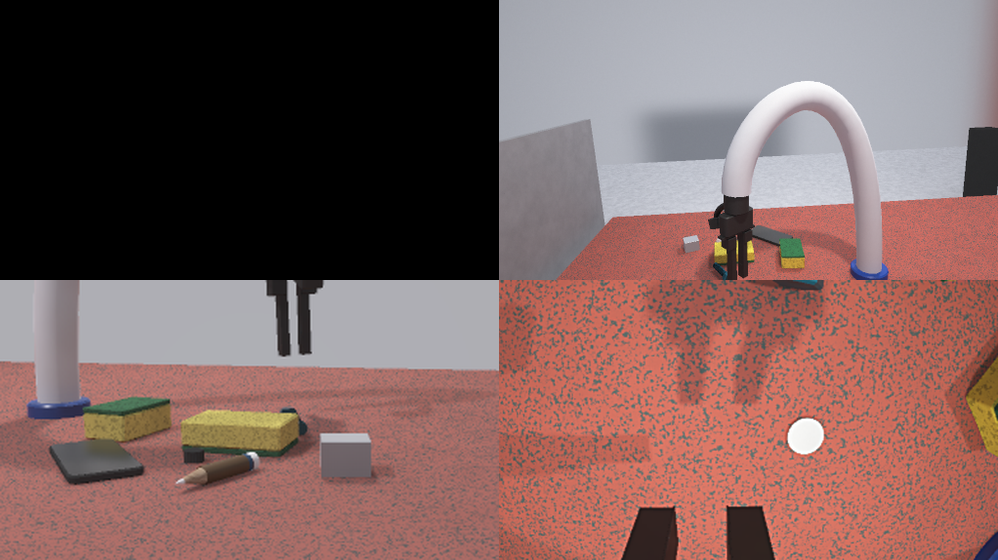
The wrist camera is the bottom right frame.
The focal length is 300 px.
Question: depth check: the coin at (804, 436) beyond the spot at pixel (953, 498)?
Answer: no

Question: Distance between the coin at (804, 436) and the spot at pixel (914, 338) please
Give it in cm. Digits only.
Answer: 9.7

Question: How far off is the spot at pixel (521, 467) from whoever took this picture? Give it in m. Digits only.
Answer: 0.174

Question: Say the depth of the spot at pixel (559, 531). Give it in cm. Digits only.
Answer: 19.2

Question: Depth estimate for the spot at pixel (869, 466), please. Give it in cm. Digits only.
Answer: 19.5

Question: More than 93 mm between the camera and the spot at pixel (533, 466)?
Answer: yes

